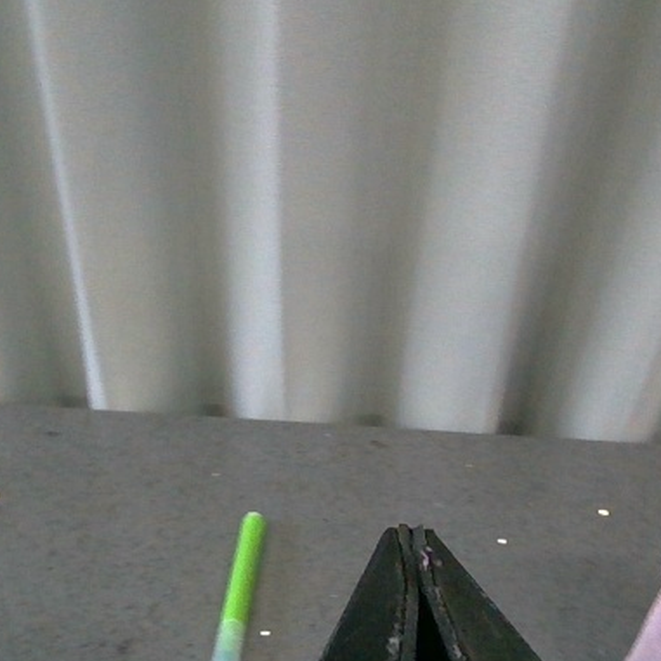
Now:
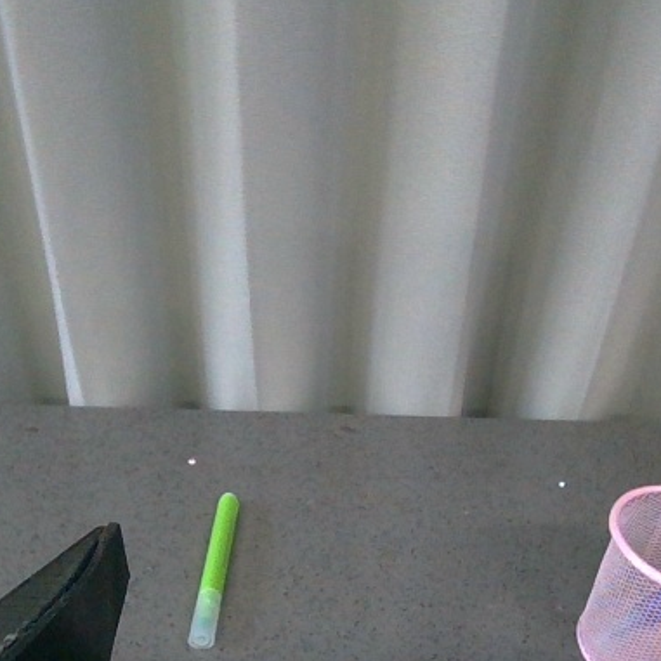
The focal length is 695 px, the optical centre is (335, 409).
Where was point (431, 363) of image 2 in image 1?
[468, 378]
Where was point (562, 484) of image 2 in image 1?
[605, 513]
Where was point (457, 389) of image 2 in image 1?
[494, 404]
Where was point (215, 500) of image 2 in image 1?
[240, 518]
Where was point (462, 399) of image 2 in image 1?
[498, 415]
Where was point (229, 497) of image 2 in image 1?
[255, 515]
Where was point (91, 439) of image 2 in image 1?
[112, 447]
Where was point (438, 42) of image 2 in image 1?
[493, 40]
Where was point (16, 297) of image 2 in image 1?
[39, 295]
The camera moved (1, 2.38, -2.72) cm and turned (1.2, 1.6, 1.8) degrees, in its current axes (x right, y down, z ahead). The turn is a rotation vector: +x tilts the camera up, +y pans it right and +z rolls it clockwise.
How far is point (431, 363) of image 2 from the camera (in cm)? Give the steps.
In image 1: (468, 378)
Lens distortion: small
Without the rotation = (468, 378) rotated by (-1.2, -1.6, -1.8) degrees = (447, 389)
Disparity in y = 389 - 363 = 26 px
Pixels from centre = 389 - 409 = -20 px
Depth = (focal length * move down - pixels from centre * move ahead) / disparity = (695 * 2.38 - (-20) * (-2.72)) / 26 = (1654.1 - 54.4) / 26 = 1599.7 / 26 = 61.5 cm
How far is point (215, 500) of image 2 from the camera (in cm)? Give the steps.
In image 1: (240, 518)
Lens distortion: small
Without the rotation = (240, 518) rotated by (-1.2, -1.6, -1.8) degrees = (224, 537)
Disparity in y = 537 - 500 = 37 px
Pixels from centre = 537 - 409 = 128 px
Depth = (focal length * move down - pixels from centre * move ahead) / disparity = (695 * 2.38 - 128 * (-2.72)) / 37 = (1654.1 - (-348.16)) / 37 = 2002.26 / 37 = 54.1 cm
